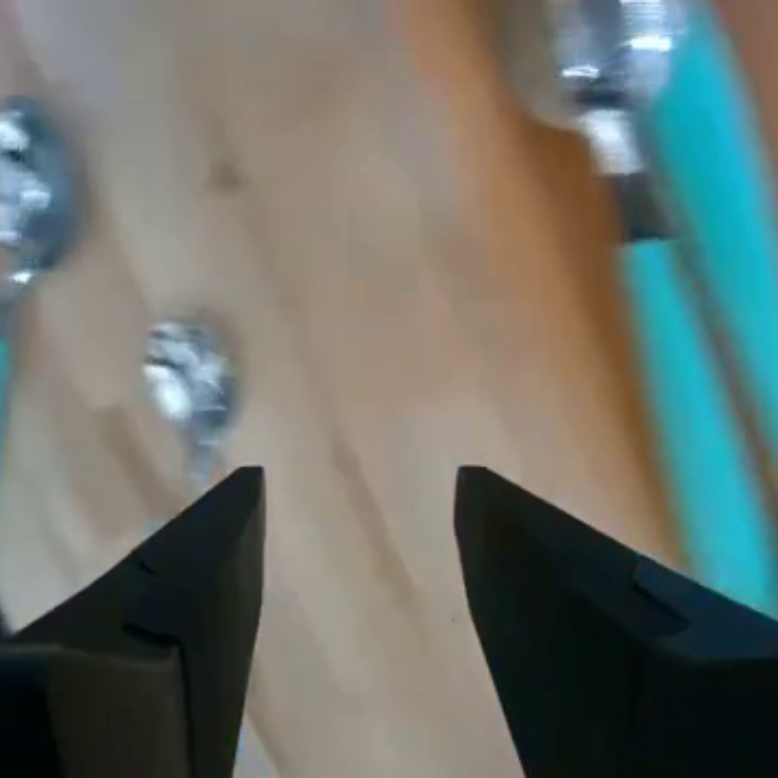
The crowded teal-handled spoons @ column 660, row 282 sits 9.7 cm from the gripper's fingertips.
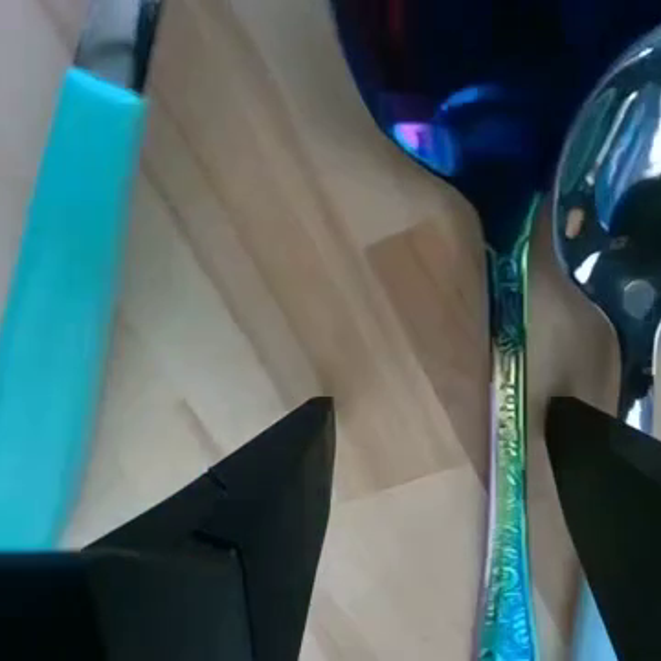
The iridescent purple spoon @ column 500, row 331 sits 2.3 cm from the gripper's fingertips.
